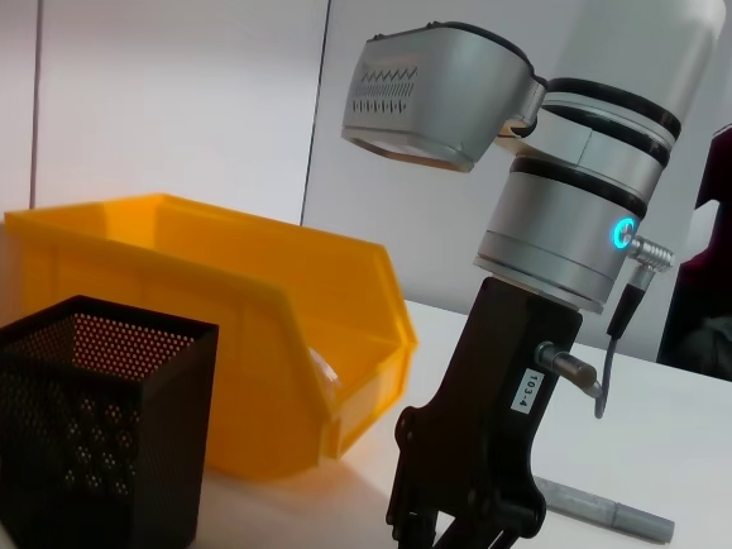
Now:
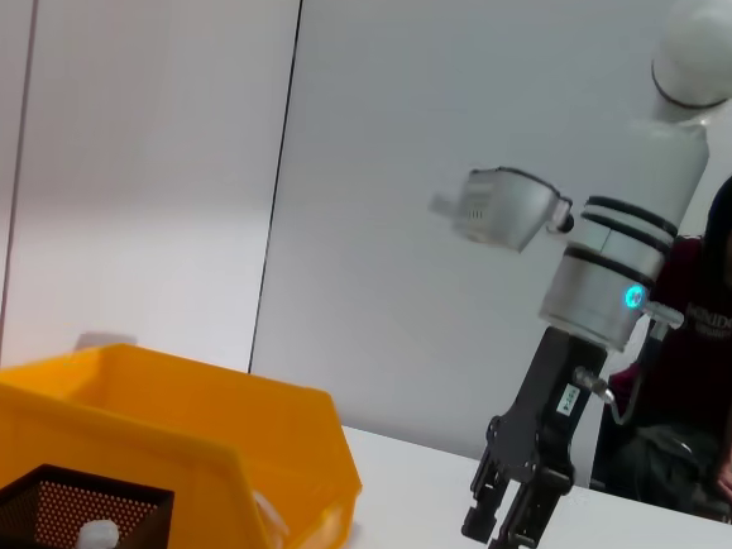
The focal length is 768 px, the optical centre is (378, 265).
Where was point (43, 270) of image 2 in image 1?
[76, 106]
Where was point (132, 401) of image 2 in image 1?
[177, 254]
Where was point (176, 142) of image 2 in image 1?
out of view
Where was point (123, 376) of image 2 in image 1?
[167, 227]
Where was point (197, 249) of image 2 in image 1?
[242, 103]
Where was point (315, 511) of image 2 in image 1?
[369, 367]
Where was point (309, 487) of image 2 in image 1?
[362, 343]
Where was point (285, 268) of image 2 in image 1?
[335, 132]
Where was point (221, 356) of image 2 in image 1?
hidden
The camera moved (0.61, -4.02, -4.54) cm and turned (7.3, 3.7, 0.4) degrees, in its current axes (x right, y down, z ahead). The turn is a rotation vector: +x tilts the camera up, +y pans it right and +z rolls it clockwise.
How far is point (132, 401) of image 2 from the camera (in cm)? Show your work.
Same point in image 1: (177, 254)
Lens distortion: small
Without the rotation = (177, 254) rotated by (-7.3, -3.7, -0.4) degrees = (122, 355)
Disparity in y = 355 - 401 = -46 px
Pixels from centre = 355 - 265 = 90 px
Depth = (focal length * move down - pixels from centre * move ahead) / disparity = (768 * (-4.02) - 90 * (-4.54)) / (-46) = (-3087.36 - (-408.6)) / (-46) = -2678.76 / (-46) = 58.2 cm
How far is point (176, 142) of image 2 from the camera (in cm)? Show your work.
Same point in image 1: out of view, so can't triangulate
Depth: about 66.0 cm
